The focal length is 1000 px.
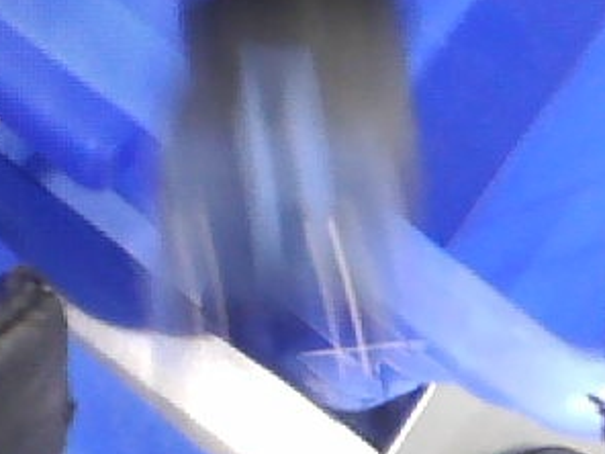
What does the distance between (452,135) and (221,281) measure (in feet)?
0.603

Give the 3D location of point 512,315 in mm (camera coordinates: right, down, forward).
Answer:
(37, 16, 181)

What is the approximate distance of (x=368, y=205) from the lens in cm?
16.8

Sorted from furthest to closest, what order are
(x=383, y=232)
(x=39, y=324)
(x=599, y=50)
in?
(x=599, y=50) > (x=383, y=232) > (x=39, y=324)

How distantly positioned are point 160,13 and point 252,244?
174mm

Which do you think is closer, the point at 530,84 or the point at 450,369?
the point at 450,369

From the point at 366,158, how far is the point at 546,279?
0.310ft

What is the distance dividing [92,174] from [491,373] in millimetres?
82

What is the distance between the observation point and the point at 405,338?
190mm

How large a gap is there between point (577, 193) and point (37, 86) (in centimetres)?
14.8

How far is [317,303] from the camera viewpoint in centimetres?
17.9

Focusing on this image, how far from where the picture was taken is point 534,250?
0.859 feet

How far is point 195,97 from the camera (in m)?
0.164

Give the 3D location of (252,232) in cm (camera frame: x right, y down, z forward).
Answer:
(-0.8, 0.1, 17.1)

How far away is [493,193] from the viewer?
0.338m

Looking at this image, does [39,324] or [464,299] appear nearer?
[39,324]

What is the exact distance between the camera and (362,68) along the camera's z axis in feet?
0.505

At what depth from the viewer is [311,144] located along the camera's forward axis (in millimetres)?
160

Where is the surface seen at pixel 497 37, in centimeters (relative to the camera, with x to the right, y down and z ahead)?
(7.0, -6.8, 35.7)

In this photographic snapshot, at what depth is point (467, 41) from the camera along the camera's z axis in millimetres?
354

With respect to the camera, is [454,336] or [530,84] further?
[530,84]

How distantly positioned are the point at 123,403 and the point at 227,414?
132 mm

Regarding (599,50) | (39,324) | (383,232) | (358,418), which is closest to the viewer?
(39,324)
